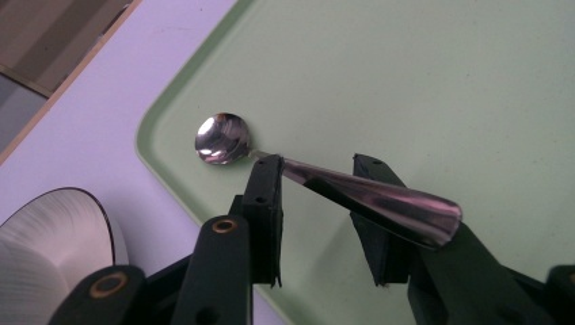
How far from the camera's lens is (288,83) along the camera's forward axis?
19.3 centimetres

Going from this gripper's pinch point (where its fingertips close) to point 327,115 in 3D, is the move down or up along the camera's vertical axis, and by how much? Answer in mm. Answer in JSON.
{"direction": "up", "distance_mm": 34}

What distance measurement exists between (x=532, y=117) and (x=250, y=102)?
152 mm

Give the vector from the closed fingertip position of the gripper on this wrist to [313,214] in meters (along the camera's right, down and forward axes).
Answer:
(0.004, 0.019, 0.035)

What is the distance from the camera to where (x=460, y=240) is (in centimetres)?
6.6

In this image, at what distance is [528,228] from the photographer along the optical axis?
11.0 centimetres

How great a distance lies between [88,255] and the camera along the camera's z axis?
0.669ft

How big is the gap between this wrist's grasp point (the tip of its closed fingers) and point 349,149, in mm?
49

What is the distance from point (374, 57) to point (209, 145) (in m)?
0.113

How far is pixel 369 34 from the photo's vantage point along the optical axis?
180 millimetres

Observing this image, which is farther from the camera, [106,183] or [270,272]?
[106,183]

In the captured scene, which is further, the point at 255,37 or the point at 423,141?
the point at 255,37

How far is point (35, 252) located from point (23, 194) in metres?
0.113

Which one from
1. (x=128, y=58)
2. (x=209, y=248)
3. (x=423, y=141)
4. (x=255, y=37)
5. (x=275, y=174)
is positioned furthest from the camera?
(x=128, y=58)

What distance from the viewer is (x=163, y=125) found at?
0.765 ft

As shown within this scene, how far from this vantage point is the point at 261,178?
3.59 inches

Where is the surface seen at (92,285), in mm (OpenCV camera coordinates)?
(-38, 24, 57)

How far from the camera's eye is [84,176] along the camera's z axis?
25.7 centimetres

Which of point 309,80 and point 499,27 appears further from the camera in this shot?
point 309,80

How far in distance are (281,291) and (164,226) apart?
0.315ft

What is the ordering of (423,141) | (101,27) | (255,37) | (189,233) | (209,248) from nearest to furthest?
(209,248), (423,141), (189,233), (255,37), (101,27)

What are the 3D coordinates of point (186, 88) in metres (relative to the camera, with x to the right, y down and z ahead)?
(-0.083, -0.060, 0.239)

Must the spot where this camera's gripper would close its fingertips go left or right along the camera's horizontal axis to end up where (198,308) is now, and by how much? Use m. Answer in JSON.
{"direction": "left", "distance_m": 0.025}

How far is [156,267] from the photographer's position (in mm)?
180

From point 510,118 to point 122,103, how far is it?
0.301 meters

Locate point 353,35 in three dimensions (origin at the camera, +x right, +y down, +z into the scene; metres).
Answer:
(0.041, -0.080, 0.186)

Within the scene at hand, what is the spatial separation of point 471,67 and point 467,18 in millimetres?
33
